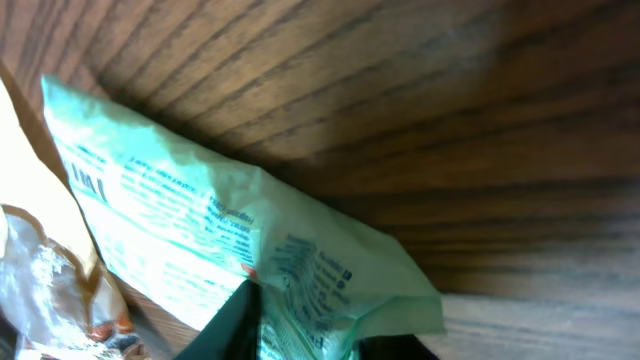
Viewed through the wrist-mounted camera, the green packet at (201, 225) is displaced vertically from the gripper's boresight by 0.024 meters up.
The lateral correction needed for the green packet at (201, 225) is to the left.
